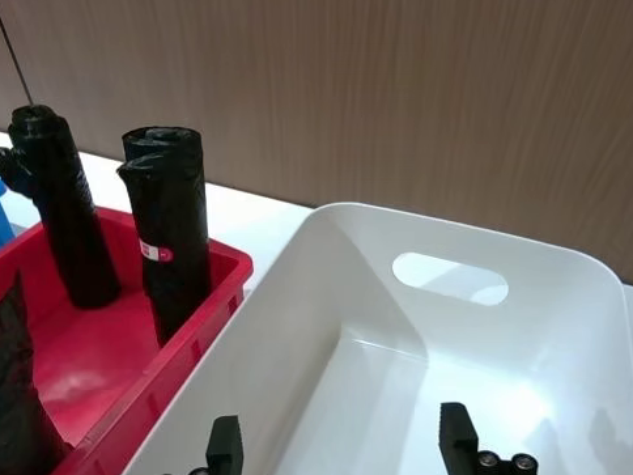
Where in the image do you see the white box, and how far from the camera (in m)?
[343, 232], 0.356 m
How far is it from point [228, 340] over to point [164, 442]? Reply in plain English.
It's about 0.060 m.
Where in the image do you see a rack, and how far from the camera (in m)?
I don't see the rack anywhere in the frame.
